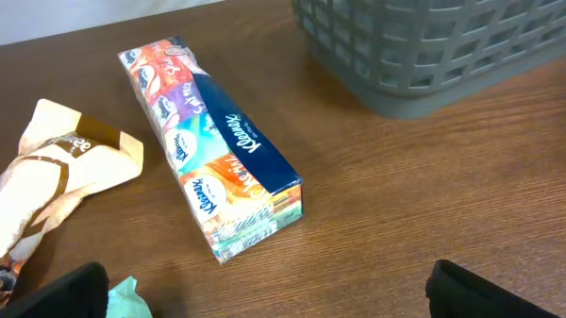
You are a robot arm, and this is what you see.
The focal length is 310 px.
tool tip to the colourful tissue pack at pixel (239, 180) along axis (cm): 11.2
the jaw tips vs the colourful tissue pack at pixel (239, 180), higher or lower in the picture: lower
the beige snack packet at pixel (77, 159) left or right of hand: left
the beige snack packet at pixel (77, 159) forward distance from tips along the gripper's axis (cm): 17.5
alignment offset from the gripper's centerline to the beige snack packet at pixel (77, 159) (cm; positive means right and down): (-17.8, 3.7)
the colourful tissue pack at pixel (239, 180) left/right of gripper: left
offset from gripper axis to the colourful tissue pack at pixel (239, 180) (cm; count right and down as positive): (-2.6, 2.5)
